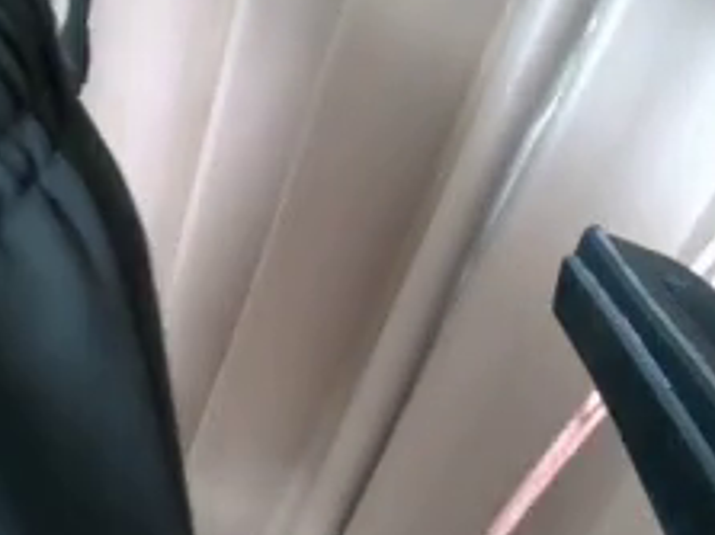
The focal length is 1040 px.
### How far off is the spot at column 617, row 52 from whoever took this picture (cm)?
Approximately 75.3 cm.

### Measured from the camera, is the spot at column 636, row 318 farther than the spot at column 642, row 110? Return a boolean.
False

### Camera distance of the spot at column 171, row 97 (cm)?
Approximately 115.1 cm.

### Could you estimate how far the spot at column 177, row 132 is from the camera (cm)?
Approximately 116.1 cm.

